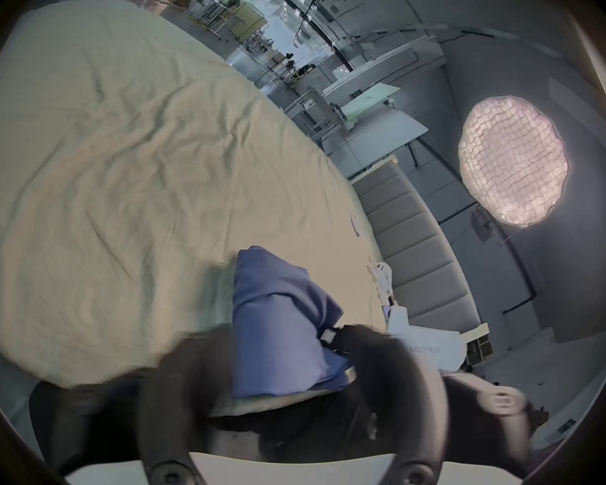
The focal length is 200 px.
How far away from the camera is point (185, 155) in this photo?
234 millimetres

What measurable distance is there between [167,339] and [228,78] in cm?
78.0

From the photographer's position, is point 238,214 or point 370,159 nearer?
point 238,214

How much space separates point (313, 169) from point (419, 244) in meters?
0.64

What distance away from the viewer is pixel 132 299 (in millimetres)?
118

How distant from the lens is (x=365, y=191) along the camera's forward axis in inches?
49.23

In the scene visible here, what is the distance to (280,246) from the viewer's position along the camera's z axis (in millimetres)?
335

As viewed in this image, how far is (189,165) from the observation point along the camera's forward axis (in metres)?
0.24

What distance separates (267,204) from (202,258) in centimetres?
18.9

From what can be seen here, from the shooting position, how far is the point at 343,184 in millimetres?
1121

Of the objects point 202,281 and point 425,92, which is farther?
point 425,92

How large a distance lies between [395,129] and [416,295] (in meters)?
3.04

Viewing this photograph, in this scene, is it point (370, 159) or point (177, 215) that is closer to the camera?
point (177, 215)

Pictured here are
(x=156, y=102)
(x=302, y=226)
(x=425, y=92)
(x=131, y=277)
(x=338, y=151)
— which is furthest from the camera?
(x=425, y=92)

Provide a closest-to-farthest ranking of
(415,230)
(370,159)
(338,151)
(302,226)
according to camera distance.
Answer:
(302,226), (415,230), (370,159), (338,151)

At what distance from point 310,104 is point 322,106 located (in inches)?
121.93

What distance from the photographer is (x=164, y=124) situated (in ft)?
0.71

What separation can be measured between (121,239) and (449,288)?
40.47 inches

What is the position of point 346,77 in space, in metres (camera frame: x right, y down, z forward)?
(1.336, -4.804, 4.438)

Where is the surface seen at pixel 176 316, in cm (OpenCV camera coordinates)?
(-11.1, 6.6, 14.6)

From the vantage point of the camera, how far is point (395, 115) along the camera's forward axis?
293.8 cm

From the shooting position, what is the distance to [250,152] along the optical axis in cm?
39.7

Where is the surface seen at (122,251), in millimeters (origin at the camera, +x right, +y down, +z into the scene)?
(-155, 9, 125)
